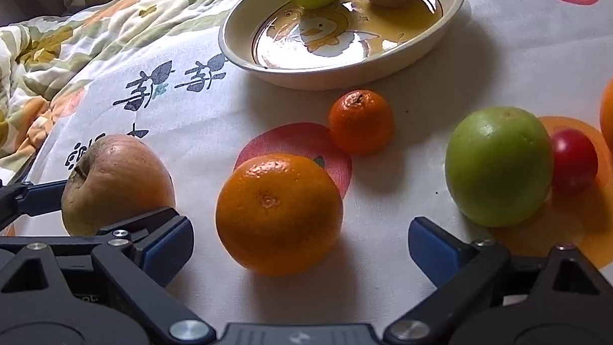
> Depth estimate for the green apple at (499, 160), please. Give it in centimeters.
13.9 cm
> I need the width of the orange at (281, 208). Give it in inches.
2.2 in
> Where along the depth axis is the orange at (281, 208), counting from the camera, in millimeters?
155 mm
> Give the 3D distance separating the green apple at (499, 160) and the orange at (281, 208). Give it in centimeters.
9.3 cm
